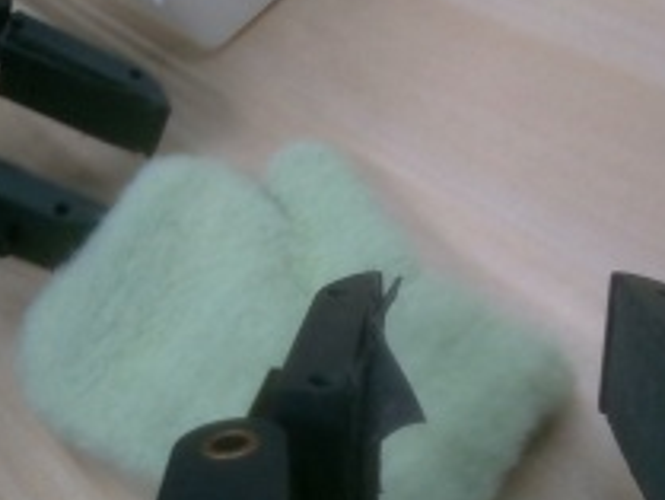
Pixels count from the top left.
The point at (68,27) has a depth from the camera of 10.6 inches.
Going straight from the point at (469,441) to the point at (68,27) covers 8.9 inches.
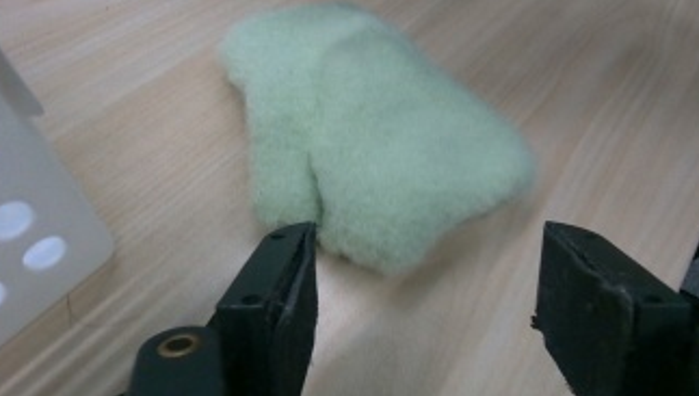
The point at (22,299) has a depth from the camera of 4.6 inches.
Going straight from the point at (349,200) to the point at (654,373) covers 3.2 inches.
